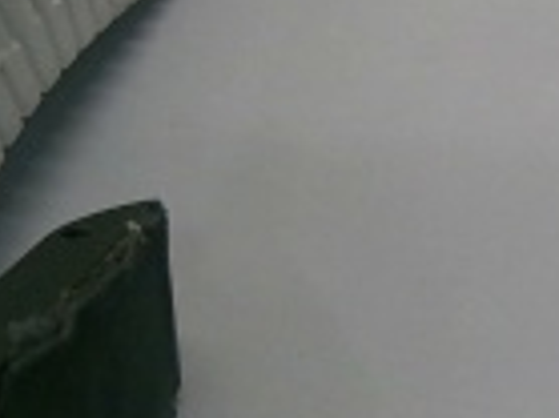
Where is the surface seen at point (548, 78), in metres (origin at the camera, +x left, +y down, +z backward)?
(-0.042, -0.020, -0.130)

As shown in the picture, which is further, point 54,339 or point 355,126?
point 355,126

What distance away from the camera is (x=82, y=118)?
140mm

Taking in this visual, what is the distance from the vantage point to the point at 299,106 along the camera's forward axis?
0.13 metres

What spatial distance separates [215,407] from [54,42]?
0.174 feet

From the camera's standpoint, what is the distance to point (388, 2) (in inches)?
5.79

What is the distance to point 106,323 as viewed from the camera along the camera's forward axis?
0.08m

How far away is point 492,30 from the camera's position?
13.9 centimetres

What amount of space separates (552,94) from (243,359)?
0.200 feet

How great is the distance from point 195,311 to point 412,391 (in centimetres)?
3.0

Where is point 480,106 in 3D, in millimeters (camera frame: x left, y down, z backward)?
(-30, -15, -129)

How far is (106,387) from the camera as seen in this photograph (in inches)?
3.03

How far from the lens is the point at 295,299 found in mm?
113

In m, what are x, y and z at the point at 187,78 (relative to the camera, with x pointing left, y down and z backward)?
(0.014, -0.021, -0.142)

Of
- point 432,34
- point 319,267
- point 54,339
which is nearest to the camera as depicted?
point 54,339

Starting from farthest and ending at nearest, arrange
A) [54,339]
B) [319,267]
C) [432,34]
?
[432,34] → [319,267] → [54,339]

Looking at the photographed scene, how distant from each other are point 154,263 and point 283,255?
0.03 m

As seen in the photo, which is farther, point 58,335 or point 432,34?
point 432,34

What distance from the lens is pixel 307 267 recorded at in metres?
0.12

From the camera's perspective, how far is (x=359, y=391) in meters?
0.10
